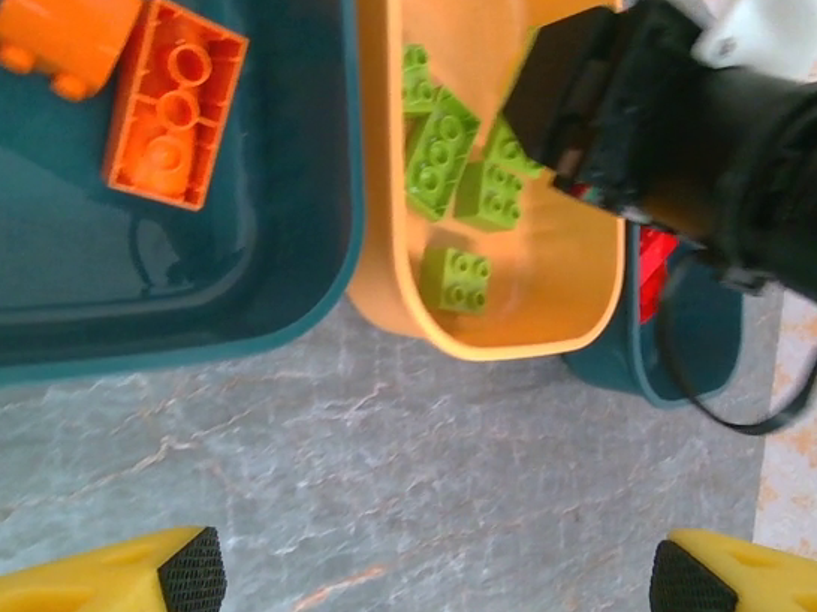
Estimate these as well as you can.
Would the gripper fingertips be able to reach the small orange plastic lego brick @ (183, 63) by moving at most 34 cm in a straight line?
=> Yes.
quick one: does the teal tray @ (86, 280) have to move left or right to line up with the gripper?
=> Right.
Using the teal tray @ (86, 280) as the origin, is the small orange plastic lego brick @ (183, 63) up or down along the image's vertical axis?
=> Up.
